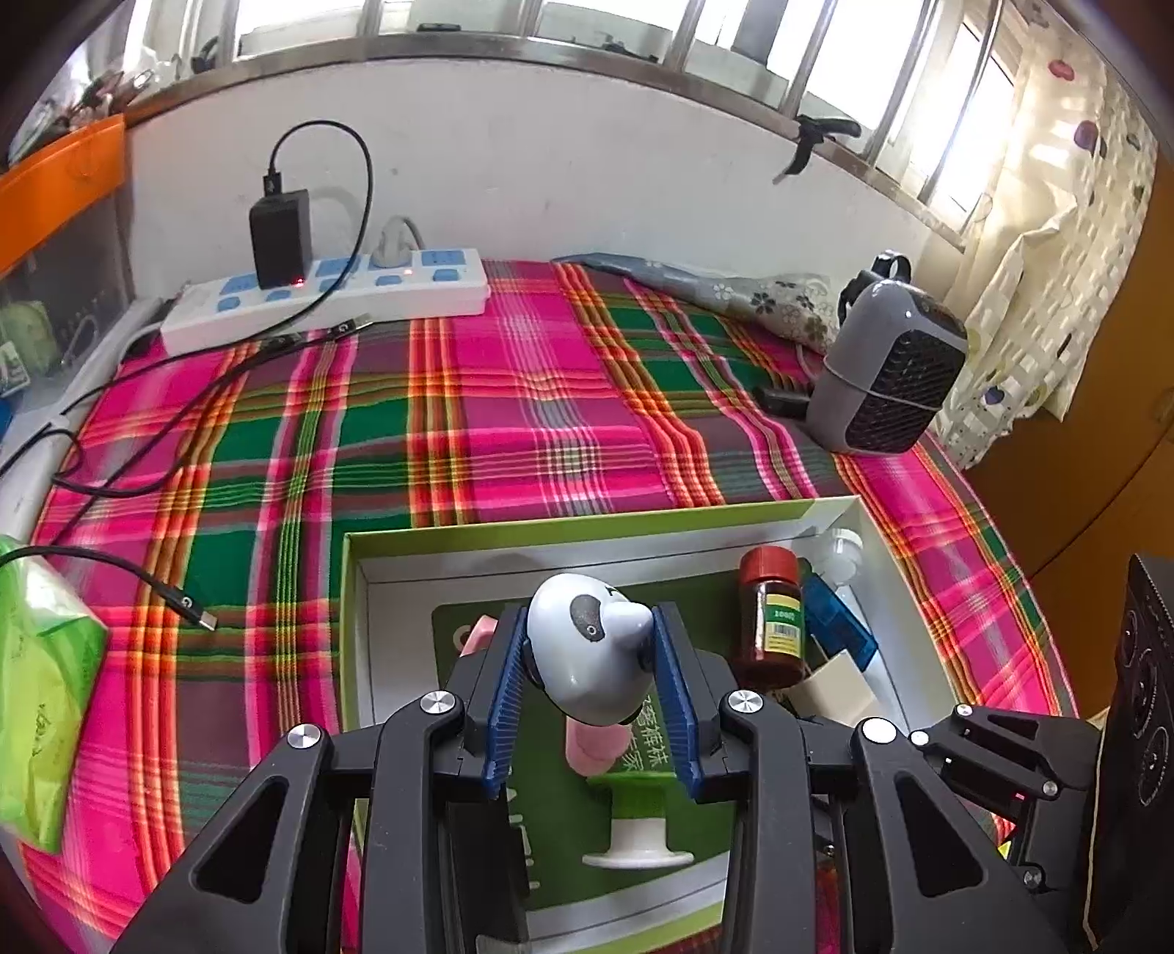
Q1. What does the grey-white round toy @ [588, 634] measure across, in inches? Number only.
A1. 1.1

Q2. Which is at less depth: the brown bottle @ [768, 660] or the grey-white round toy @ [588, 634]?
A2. grey-white round toy

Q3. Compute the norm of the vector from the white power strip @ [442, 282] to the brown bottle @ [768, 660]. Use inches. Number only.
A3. 11.6

